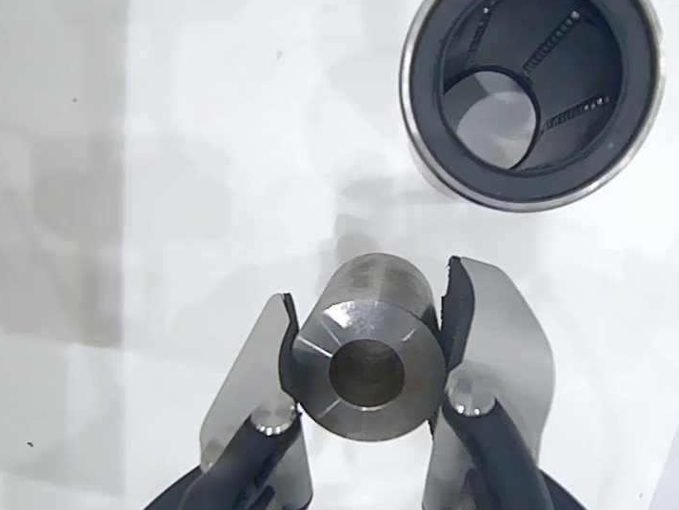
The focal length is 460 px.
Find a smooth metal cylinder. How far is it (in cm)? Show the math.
Pixel: (367, 350)
Edge pixels: (292, 352), (439, 342)
Apparent size = √((439 − 292)² + (352 − 342)²) = 147 px
Actual size ≈ 3.3 cm
Distance = focal length × actual size ÷ apparent size = 460 × 3.3 ÷ 147 = 10.3 cm
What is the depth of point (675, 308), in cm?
16.0
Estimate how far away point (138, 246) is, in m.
0.178
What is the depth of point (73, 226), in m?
0.179
